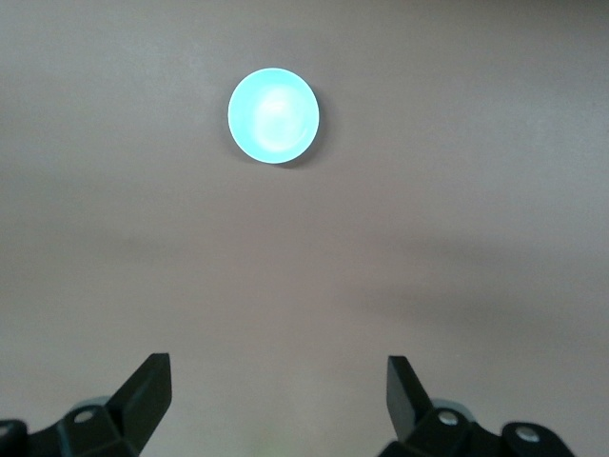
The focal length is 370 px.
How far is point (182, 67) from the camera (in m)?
0.514
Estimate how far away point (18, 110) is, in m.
0.543
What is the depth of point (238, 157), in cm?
53.7
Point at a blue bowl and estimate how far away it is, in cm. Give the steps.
Location: (273, 109)
Edge pixels: (274, 69), (274, 163)
Size in the image = 163 − 69 = 94 px
True size ≈ 12.1 cm
Distance from the camera = focal length × true size ÷ size in the image = 370 × 12.1 ÷ 94 = 47.6 cm
